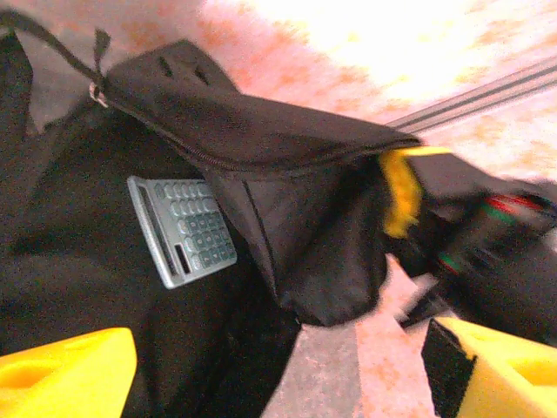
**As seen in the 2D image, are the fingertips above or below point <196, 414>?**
above

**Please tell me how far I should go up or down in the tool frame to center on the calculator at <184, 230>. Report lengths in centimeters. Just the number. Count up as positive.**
-10.0

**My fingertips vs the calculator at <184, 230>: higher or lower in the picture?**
lower

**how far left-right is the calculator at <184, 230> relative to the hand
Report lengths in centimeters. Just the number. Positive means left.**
9.6

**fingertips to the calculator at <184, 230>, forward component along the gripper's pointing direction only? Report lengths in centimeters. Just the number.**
23.6

